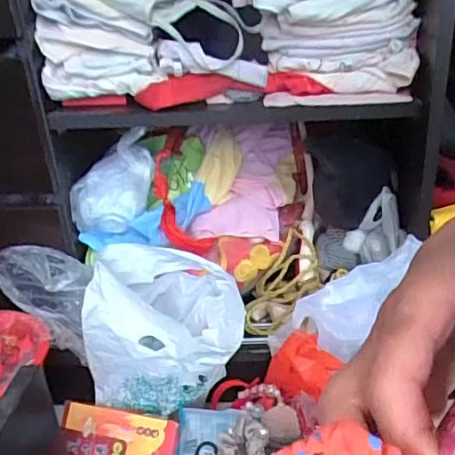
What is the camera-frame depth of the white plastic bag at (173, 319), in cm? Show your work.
Edges: (164, 247), (164, 417)
Real span across the line of sight ≈ 19.5 cm
Span in the image = 417 - 247 = 170 px
Focal length ≈ 550 px
Depth = focal length × real span / span in the image = 550 × 19.5 / 170 = 63.1 cm
